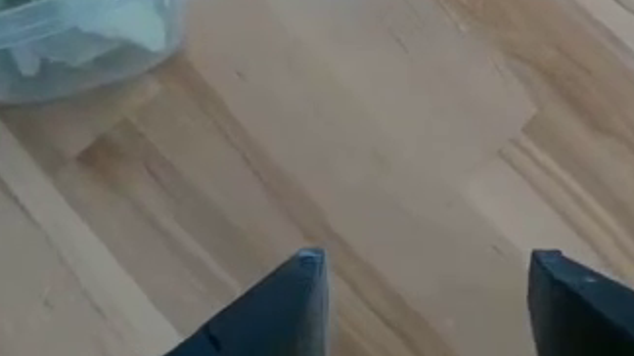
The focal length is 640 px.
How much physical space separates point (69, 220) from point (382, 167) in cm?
9.4

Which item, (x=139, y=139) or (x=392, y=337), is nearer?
(x=392, y=337)

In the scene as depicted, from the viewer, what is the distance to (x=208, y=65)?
8.16 inches

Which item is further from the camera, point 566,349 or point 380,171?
point 380,171

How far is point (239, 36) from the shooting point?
210 mm

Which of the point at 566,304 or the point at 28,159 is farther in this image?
the point at 28,159

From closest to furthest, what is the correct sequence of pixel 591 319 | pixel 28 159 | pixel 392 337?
1. pixel 591 319
2. pixel 392 337
3. pixel 28 159

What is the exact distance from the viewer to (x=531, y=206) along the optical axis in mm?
188

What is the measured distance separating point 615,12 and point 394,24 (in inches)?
2.98

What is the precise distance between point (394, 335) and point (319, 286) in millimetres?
91

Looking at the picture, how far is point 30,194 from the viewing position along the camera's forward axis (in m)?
0.198

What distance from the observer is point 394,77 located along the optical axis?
0.203 m

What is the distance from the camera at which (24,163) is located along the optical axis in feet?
0.659

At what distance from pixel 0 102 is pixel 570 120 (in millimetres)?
180

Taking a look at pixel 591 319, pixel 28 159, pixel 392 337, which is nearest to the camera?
pixel 591 319

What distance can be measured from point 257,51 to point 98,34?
1.90 inches

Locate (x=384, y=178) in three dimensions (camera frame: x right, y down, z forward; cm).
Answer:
(2.1, 0.0, 19.3)

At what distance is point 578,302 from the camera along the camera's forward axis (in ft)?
0.271

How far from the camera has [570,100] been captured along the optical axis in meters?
0.197

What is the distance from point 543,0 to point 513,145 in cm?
5.4

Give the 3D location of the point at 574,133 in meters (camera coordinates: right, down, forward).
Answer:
(0.082, -0.014, 0.194)

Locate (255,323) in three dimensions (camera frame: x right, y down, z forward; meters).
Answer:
(-0.007, 0.018, 0.079)

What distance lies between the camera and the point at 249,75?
206 millimetres
